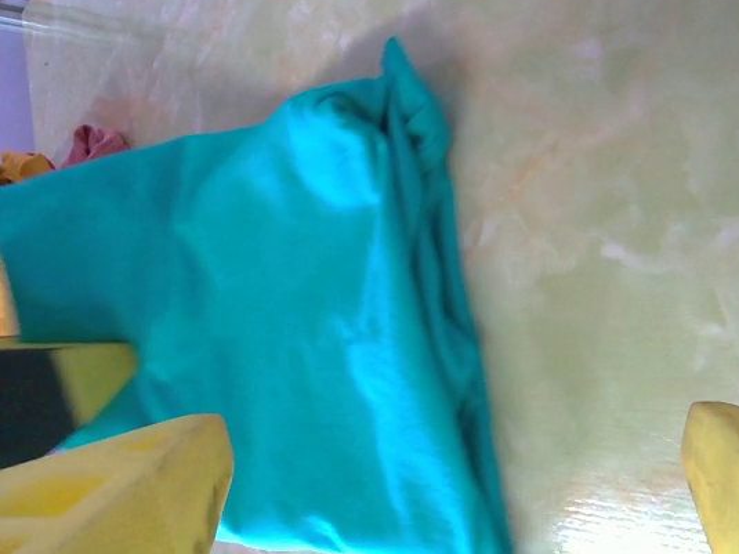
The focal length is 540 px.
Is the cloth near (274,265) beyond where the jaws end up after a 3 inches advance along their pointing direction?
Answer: Yes
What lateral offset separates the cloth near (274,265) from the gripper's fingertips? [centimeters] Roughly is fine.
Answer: 7 centimeters left
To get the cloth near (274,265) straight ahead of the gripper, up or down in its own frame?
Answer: Down
